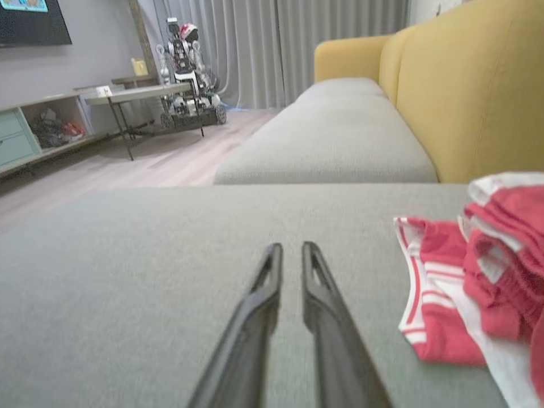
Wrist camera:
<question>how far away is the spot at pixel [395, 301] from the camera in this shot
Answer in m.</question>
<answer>0.224 meters</answer>
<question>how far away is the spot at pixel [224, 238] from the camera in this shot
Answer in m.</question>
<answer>0.343 meters</answer>
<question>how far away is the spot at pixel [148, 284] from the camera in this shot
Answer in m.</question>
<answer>0.290 meters</answer>
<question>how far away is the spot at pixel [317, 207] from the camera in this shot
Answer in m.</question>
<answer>0.384 meters</answer>
